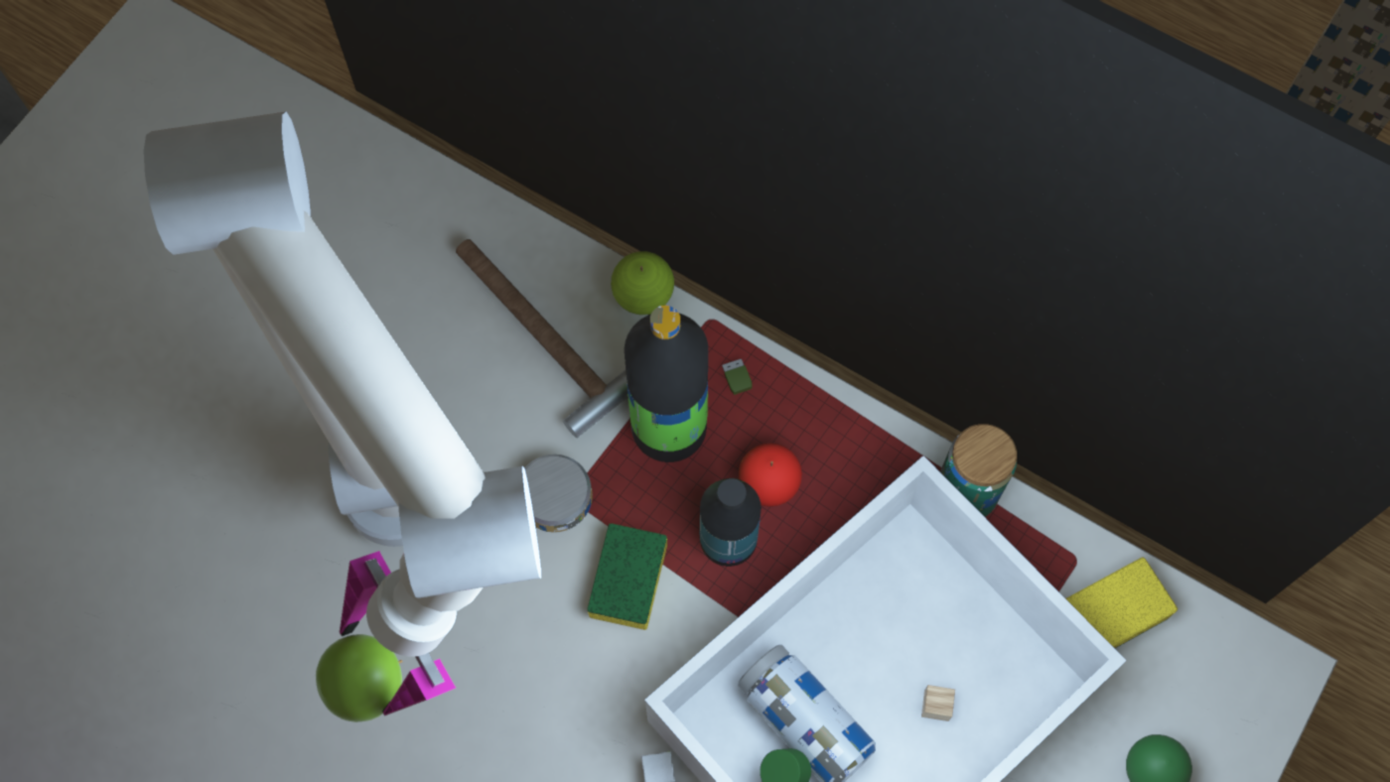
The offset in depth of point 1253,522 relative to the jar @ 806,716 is 59 centimetres.
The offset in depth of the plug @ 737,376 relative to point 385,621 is 59 centimetres.
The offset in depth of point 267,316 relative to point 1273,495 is -102 centimetres.
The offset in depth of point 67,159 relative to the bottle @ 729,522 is 31 centimetres.
